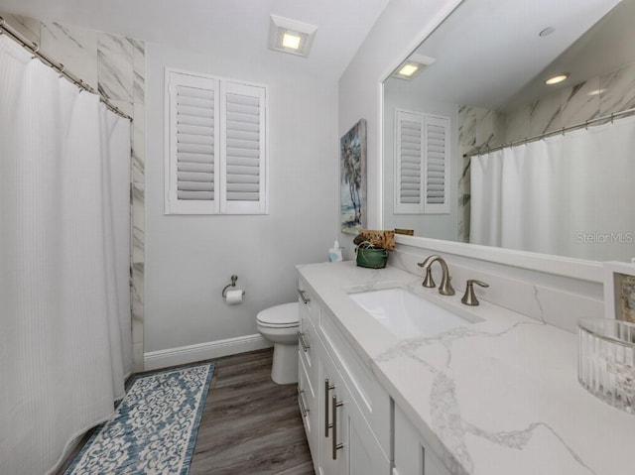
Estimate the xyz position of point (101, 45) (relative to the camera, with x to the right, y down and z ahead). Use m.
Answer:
(-1.46, -1.30, 1.63)

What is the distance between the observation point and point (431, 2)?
1.07 meters

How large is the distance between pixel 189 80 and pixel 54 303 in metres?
1.64

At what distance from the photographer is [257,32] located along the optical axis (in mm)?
1605

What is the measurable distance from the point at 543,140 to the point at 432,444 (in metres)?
0.83

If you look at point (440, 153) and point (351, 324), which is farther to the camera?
point (440, 153)

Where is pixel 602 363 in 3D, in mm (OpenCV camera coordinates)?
(466, 206, 393)

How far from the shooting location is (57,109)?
106cm

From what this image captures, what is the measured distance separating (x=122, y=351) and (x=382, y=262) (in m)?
1.76

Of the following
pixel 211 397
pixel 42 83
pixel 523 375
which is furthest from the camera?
pixel 211 397

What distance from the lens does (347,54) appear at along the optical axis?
181 centimetres

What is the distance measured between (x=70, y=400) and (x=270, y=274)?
127 centimetres

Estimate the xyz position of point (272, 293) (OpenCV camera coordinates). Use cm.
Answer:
(-39, 48, 207)

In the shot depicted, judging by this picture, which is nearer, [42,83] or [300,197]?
[42,83]

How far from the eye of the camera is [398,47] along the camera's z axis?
1.31 m

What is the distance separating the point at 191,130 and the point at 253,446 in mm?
2022

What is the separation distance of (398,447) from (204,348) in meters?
1.84

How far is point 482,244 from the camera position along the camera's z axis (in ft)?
2.85

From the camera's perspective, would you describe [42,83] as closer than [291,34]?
Yes

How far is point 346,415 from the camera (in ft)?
2.24

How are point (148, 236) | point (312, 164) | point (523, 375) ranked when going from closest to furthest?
point (523, 375)
point (148, 236)
point (312, 164)

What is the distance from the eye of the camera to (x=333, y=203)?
2.20 metres

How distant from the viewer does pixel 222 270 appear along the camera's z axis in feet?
6.36
